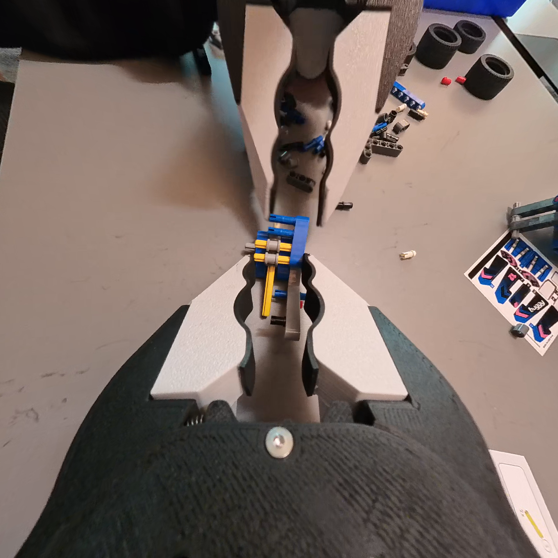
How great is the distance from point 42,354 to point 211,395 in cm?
12.5

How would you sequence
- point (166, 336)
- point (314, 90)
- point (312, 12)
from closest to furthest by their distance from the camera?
point (166, 336) → point (312, 12) → point (314, 90)

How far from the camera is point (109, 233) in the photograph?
0.154 meters

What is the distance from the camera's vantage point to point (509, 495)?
134 millimetres

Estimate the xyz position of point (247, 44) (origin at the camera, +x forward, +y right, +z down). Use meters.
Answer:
(0.117, -0.016, -0.118)

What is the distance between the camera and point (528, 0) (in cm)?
40.0

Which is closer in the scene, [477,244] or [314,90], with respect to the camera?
[314,90]

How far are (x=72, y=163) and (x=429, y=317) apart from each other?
10.99 inches

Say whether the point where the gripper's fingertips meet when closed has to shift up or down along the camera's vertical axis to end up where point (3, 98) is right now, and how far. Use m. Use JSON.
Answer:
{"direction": "up", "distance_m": 0.133}

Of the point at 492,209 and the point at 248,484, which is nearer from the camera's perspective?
the point at 248,484

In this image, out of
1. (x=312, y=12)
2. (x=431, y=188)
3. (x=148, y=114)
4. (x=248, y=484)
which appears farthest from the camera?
(x=431, y=188)

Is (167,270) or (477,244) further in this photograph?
(477,244)

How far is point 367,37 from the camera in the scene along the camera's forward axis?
11.3cm

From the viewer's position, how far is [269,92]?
123 mm

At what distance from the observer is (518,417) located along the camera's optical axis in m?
0.156

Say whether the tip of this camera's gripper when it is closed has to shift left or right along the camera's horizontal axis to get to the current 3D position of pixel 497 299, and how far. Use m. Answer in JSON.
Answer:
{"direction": "right", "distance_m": 0.174}

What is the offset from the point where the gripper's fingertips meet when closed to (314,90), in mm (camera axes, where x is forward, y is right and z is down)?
(19, 26, -123)

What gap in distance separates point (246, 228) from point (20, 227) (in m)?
0.140

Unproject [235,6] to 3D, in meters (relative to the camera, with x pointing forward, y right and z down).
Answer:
(0.113, -0.021, -0.131)

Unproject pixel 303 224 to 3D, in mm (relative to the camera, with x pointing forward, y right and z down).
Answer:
(140, 15, -32)

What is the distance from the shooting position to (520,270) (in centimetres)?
19.9

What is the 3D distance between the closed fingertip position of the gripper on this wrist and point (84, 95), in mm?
207

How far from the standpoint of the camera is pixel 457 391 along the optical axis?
15.6cm

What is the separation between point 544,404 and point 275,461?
0.224m

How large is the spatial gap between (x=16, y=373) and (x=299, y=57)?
0.792ft

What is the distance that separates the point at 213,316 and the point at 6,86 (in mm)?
289

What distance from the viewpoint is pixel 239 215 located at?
0.174 metres
